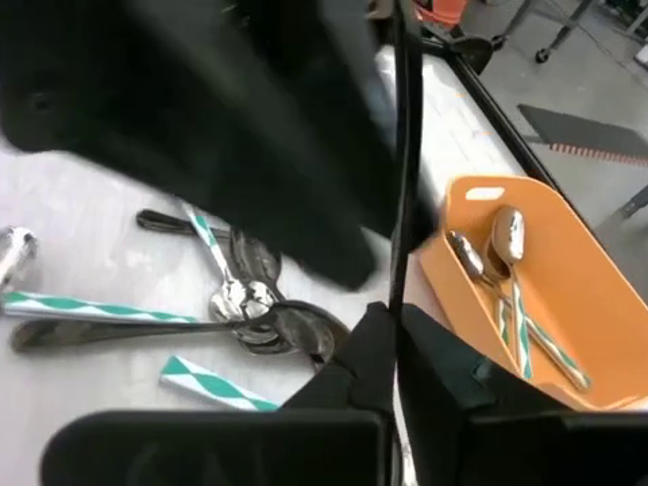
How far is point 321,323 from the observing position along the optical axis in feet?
0.97

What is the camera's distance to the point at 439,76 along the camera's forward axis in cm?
64.9

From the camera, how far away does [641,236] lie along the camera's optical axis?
2381 mm

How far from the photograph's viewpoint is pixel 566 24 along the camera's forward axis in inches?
133.21

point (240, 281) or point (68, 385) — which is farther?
point (240, 281)

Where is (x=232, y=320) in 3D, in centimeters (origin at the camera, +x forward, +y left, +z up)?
(28.0, 5.7, -4.9)

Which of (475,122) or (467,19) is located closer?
(475,122)

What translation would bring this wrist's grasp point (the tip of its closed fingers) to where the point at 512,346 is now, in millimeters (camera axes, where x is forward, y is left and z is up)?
(234, -135, -64)

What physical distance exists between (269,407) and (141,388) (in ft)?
0.24

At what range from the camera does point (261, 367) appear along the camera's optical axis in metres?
0.28

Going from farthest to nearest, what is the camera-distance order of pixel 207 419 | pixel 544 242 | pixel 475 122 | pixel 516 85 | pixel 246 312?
pixel 516 85
pixel 475 122
pixel 544 242
pixel 246 312
pixel 207 419

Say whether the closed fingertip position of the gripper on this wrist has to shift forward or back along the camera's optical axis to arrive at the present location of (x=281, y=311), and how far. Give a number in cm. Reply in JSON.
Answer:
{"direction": "forward", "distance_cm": 18.2}

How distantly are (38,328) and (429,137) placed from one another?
0.44 metres

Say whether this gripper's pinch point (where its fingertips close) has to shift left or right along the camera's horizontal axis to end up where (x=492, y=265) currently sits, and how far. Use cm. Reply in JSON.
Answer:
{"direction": "right", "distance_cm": 13.9}

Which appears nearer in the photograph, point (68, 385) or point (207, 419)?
point (207, 419)

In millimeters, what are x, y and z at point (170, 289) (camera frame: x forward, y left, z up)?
(291, 100, -30)

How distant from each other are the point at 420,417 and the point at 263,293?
22.5 centimetres

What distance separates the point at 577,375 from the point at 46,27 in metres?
0.41

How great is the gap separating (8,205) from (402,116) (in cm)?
29.6

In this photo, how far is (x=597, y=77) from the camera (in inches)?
151.04

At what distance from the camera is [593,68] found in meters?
3.98

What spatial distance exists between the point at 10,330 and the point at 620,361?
0.43m

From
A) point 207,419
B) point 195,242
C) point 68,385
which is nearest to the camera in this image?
point 207,419

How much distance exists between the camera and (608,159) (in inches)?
112.91

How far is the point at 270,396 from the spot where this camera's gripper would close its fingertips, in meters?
0.18

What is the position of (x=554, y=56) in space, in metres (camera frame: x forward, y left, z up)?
(3.741, -2.046, 1.664)

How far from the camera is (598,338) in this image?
14.38 inches
